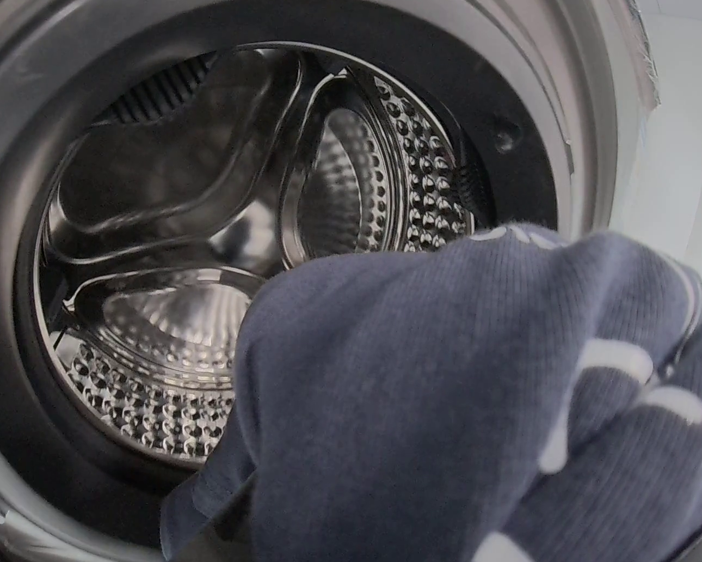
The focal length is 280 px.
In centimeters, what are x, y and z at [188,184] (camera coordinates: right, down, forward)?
(-18.2, -11.0, 28.3)

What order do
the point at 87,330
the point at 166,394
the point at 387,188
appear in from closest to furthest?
the point at 87,330
the point at 166,394
the point at 387,188

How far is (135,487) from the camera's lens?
124 mm

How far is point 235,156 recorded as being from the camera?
11.68 inches

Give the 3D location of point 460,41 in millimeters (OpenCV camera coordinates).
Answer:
(35, -75, 70)

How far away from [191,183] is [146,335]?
0.754 ft

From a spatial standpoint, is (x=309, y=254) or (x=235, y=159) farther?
(x=309, y=254)

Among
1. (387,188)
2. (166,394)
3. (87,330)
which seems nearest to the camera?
(87,330)

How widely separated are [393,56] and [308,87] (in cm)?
28.8

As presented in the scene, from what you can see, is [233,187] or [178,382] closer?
[233,187]

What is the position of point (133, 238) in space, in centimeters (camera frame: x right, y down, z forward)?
(-25.4, -5.2, 27.8)

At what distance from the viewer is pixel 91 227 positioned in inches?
10.04

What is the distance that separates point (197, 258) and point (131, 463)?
9.42 inches

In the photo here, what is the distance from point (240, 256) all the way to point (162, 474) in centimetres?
25.4

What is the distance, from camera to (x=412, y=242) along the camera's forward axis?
44.2cm

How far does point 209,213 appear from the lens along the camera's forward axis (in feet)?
0.99

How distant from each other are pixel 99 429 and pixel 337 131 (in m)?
0.41

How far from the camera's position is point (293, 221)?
0.37 metres

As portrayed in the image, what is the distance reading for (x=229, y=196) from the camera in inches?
11.99

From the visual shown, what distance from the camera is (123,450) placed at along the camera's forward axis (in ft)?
0.44

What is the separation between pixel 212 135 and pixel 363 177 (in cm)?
22.5

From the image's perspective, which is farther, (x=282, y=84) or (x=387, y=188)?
(x=387, y=188)

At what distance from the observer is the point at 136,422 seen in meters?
0.26
